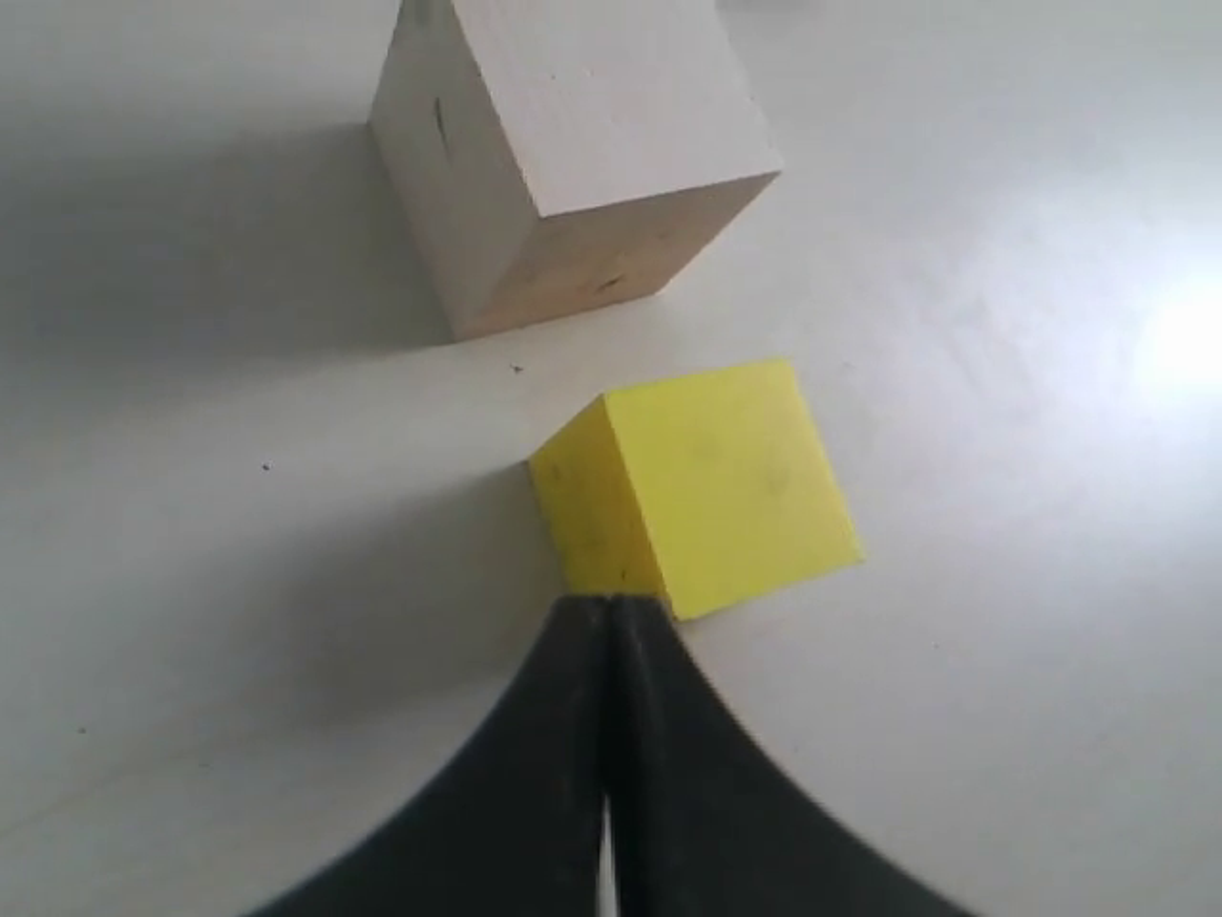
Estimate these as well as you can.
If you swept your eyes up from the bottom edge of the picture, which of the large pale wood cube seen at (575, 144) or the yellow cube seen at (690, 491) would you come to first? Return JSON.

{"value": "the yellow cube"}

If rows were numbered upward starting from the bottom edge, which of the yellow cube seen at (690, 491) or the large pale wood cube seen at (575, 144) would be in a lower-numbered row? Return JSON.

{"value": "the yellow cube"}

